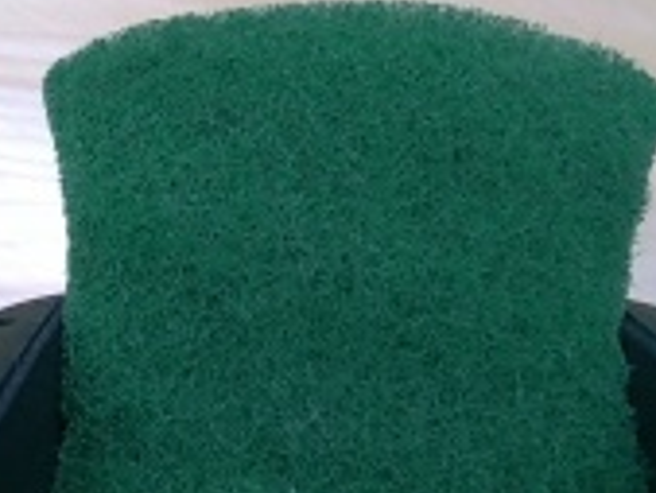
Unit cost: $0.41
[request] Distance of the surface at [584, 460] from camera < 5.6 cm?
[reply] nope
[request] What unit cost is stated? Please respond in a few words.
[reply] $0.41 per unit
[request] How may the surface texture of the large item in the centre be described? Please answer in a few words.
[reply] Rough, with tangled fibres
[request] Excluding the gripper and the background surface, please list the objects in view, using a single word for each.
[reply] Sponge
[request] For this image, determine the depth of the surface at [71, 362]. Use cm.
[reply] 8.8 cm
[request] Estimate how far from the lens the green sponge seen at [355, 425] is. Use cm.
[reply] 8.3 cm
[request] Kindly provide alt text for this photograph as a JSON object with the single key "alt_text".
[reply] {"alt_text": "Close-up of a green scouring sponge between two dark gripper jaws, with a pale surface behind it."}
